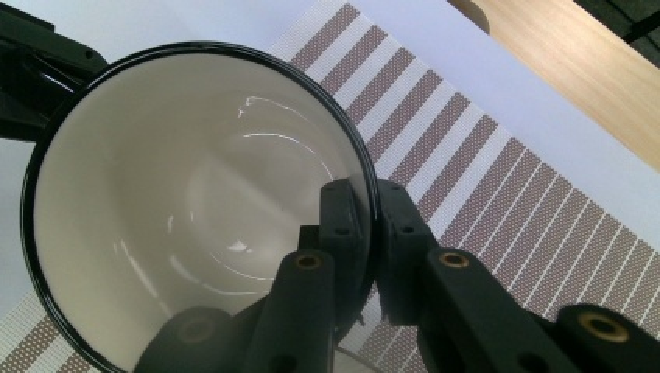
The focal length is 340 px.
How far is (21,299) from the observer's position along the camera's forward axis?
0.550ft

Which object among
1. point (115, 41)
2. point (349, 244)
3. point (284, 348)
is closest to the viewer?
point (284, 348)

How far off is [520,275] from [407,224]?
16.1 cm

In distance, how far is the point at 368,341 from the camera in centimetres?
18.4

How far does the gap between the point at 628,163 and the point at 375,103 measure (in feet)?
0.570

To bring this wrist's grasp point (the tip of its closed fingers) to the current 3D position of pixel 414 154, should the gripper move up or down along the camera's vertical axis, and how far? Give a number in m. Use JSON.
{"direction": "up", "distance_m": 0.026}

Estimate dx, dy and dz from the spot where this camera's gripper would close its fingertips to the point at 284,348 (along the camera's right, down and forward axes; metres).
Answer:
(-0.015, 0.017, -0.063)

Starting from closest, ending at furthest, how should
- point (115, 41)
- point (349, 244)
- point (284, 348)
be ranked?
point (284, 348)
point (349, 244)
point (115, 41)

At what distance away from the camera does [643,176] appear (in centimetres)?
22.2

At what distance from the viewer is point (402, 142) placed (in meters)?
0.206

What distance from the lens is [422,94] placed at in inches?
8.38

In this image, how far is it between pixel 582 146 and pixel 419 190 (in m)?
0.118

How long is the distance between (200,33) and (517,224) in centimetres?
22.5

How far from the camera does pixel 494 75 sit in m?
0.222

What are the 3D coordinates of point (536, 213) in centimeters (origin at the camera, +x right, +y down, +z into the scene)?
(12.8, 1.7, 20.8)

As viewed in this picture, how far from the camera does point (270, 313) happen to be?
56mm

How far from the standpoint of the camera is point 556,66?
0.839 ft

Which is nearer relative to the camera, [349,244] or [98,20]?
[349,244]

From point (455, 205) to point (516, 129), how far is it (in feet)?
0.220

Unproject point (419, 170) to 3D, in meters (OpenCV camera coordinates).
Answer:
(0.054, -0.010, 0.204)

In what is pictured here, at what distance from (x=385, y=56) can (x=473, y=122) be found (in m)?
0.070

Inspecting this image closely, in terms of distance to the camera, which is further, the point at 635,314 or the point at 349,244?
the point at 635,314

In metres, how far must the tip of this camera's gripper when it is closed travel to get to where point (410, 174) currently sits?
0.099

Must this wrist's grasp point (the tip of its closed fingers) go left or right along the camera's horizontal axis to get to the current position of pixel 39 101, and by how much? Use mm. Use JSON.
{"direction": "left", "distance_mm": 99}

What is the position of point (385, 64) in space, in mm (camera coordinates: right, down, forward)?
(35, -77, 213)

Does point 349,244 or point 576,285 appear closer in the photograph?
point 349,244

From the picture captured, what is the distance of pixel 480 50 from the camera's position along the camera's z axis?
224 millimetres
